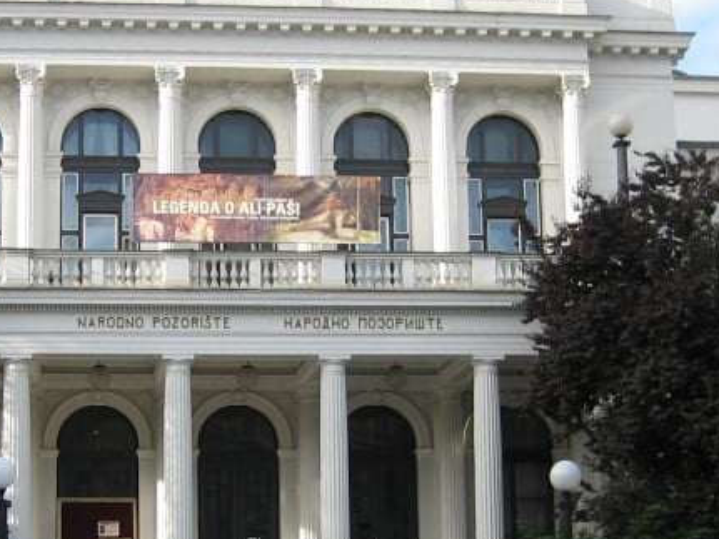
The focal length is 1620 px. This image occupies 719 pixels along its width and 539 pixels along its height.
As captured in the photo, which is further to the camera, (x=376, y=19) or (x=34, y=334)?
(x=376, y=19)

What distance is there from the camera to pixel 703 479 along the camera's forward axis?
27.4m

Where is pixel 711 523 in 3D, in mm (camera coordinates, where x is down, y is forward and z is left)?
(4172, 26736, -5781)

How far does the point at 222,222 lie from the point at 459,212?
6.19 meters

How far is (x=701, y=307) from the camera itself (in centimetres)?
2721

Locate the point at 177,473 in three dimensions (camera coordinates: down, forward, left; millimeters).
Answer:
(3841, 30313, 3434)

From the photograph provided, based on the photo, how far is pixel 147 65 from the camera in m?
35.6

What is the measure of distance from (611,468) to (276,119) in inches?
486

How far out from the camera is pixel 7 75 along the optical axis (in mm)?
35813

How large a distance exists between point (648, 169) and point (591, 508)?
21.5 ft

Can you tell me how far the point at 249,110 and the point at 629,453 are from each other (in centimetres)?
1321

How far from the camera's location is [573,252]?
29.7 metres

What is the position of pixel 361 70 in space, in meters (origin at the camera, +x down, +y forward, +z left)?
(-4.38, 36.27, -0.02)

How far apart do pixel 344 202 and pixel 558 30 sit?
707 cm

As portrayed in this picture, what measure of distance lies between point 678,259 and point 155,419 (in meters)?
12.4

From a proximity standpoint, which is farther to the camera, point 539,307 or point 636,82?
point 636,82

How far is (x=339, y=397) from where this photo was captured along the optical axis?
3127 cm

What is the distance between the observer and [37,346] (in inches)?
1203

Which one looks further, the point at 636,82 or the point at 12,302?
the point at 636,82

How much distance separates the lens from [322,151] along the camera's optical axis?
36.5 m

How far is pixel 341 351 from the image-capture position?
103 feet
